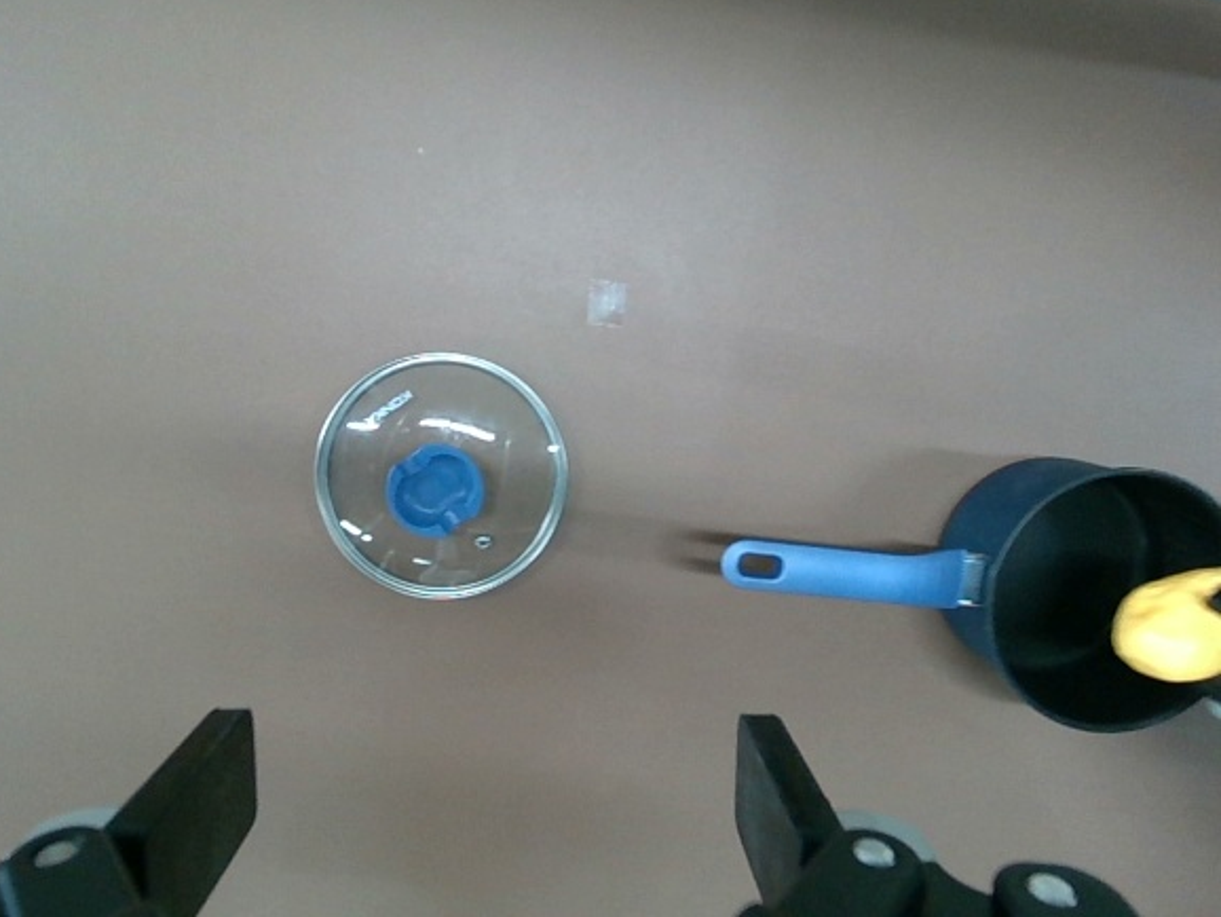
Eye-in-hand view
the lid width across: 17.2 cm
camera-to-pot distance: 57.9 cm
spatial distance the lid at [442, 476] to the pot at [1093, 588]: 46.7 cm
